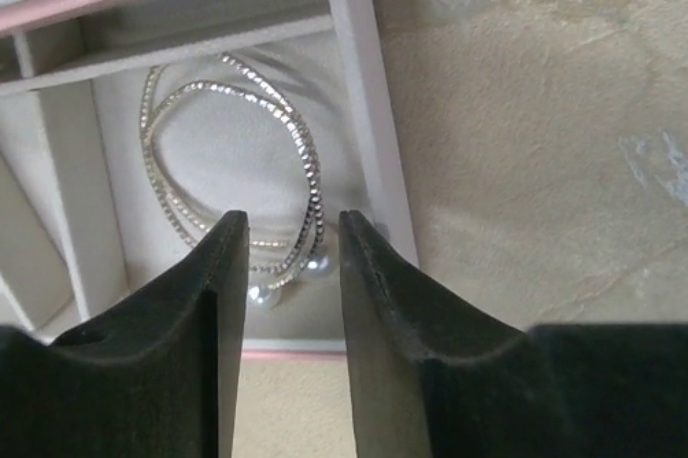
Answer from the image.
Projected onto the approach axis, the distance from the fingertips to the drawer at 366,96 comes to 8 mm.
The horizontal offset in the image from the tool tip to the drawer at 366,96 is 16 mm right.
